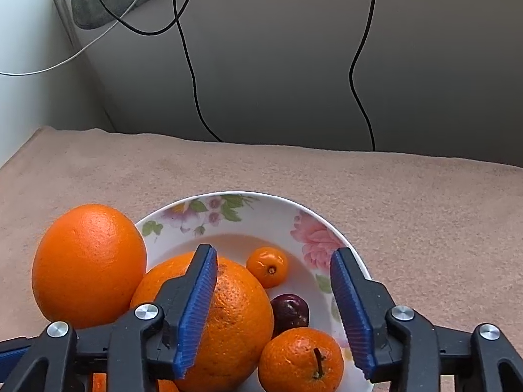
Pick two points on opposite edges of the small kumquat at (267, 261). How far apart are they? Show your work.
Actual size: about 2.4 cm
Opposite edges: (256, 249), (284, 281)
Apparent size = sqrt((284 - 256)^2 + (281 - 249)^2) = 43 px
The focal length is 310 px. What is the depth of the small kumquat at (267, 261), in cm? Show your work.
Depth = focal length * actual size / apparent size = 310 * 2.4 / 43 = 17.3 cm
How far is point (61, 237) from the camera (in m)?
0.125
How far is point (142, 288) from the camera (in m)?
0.132
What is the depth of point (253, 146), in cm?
28.5
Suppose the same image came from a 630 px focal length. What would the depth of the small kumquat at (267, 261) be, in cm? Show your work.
Depth = focal length * actual size / apparent size = 630 * 2.4 / 43 = 35.2 cm
